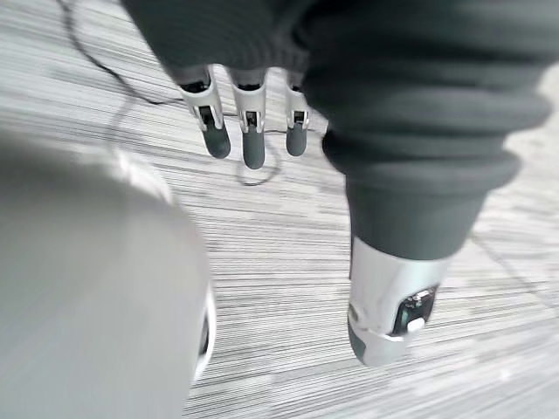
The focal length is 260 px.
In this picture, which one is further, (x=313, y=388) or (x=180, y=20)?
(x=313, y=388)

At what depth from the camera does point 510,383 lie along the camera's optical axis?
99.4 cm

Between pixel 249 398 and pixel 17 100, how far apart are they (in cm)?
81.5

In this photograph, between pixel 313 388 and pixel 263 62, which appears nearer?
pixel 263 62

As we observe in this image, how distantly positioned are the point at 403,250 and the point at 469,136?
2.9cm

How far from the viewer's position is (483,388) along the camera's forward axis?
92.0 centimetres

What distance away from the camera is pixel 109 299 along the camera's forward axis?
0.568 feet

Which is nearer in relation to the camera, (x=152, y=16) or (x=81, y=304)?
(x=152, y=16)

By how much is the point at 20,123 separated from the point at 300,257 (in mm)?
674

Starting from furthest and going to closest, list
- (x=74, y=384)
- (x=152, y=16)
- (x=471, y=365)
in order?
(x=471, y=365) > (x=74, y=384) > (x=152, y=16)

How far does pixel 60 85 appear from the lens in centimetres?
59.3

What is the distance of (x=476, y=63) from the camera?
0.04m

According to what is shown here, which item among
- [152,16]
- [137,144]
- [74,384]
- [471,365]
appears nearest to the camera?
[152,16]

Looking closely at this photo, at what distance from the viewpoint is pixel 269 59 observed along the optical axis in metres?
0.07

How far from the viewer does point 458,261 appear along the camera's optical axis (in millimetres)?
954

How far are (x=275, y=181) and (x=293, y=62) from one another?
2.044 ft

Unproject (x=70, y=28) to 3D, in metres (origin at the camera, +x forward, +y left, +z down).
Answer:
(0.617, 0.504, -0.438)

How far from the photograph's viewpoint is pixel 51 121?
575mm

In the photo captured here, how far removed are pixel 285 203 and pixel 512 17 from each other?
2.135 ft

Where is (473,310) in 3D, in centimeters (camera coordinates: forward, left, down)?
(95.5, -68.1, 34.3)

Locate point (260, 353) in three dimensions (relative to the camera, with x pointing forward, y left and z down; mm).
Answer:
(620, 58, 323)

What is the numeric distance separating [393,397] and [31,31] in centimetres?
129.3

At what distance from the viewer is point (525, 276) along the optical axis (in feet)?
3.79
